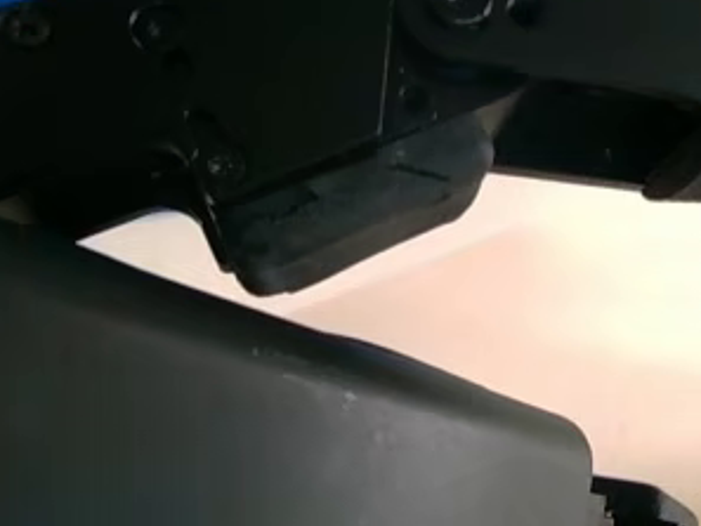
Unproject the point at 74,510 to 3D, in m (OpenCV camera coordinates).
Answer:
(-0.017, 0.016, 0.064)

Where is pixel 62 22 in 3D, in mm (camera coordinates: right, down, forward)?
(-23, -19, 79)

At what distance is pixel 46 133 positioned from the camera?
0.255ft

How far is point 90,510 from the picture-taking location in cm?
6.5

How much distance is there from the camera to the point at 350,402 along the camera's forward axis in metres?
0.08

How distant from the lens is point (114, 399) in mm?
65

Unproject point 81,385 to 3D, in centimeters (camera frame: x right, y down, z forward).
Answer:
(-1.7, 0.8, 6.4)

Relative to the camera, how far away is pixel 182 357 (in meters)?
0.07

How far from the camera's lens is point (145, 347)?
6.6cm

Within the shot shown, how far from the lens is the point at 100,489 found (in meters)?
0.07

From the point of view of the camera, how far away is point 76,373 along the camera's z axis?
6.4 centimetres

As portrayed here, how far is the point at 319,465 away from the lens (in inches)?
2.93
